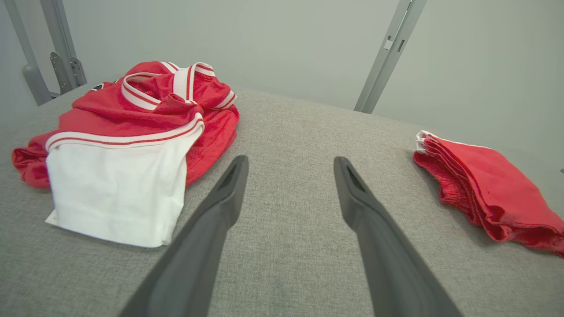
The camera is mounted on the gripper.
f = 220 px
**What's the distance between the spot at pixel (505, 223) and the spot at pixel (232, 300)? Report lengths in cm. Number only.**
27.1

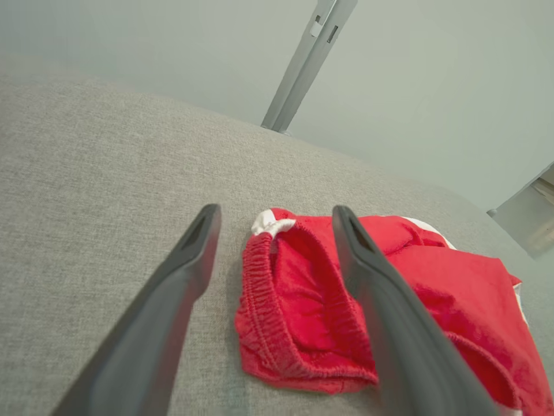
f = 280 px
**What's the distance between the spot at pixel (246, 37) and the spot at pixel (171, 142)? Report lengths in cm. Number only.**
42.0

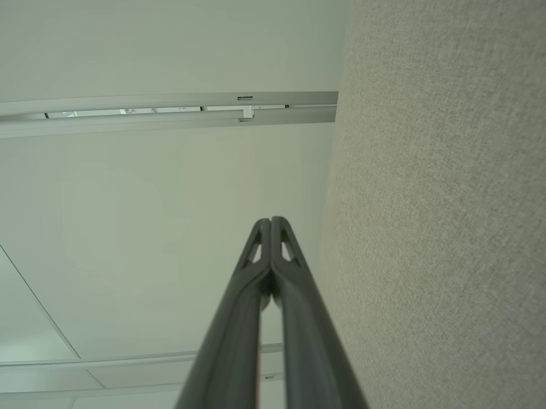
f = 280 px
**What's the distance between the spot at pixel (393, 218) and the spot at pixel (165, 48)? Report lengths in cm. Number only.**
59.9

